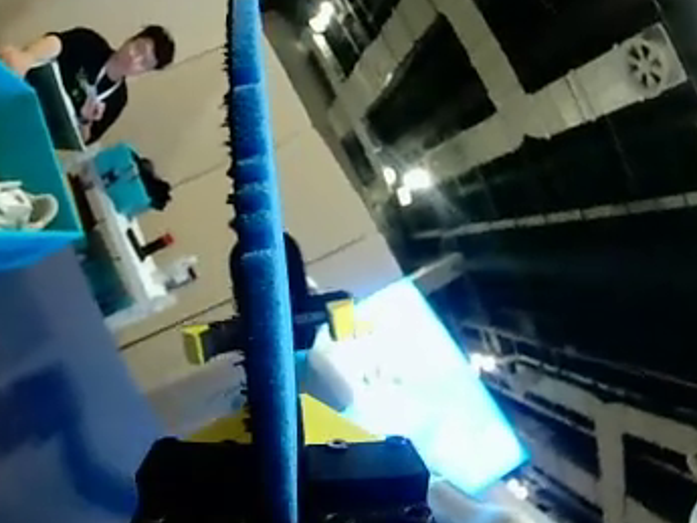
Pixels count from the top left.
Q1. How far is the spot at (485,146) away from the spot at (526,320)? I need it in m. Roughly is fine. Number only.
A1. 2.4

Q2. Depth-wise, which is further back, the spot at (526,166) or the spot at (526,320)?
A2. spot at (526,320)

Q3. i need the depth for the spot at (485,146)
I need it in m. Roughly is fine. Number only.
A3. 4.6

Q4. Let me know the depth of the spot at (601,392). I need it in m. Roughly is fine. Number only.
A4. 4.7

Q5. Pick the farther one: the spot at (627,257) or the spot at (102,192).
A5. spot at (627,257)

Q6. Measure the straight-line distance from the spot at (627,257) to the spot at (302,29). I need it in m. Roughly is fine. Number only.
A6. 5.5

Q7. The spot at (302,29) — depth? I need it in m. Roughly is fine. Number only.
A7. 5.9

